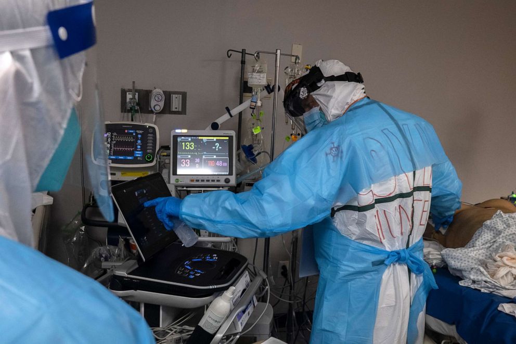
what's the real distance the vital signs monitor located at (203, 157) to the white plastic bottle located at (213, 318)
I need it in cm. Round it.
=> Best guess: 112 cm.
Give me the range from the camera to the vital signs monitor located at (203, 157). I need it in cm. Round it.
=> About 276 cm from the camera.
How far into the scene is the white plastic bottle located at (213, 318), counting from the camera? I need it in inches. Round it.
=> Approximately 70 in.
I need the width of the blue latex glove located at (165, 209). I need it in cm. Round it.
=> About 10 cm across.
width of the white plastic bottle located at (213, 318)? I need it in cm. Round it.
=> I'd estimate 6 cm.
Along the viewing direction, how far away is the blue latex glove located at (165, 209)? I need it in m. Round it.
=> Maybe 1.97 m.
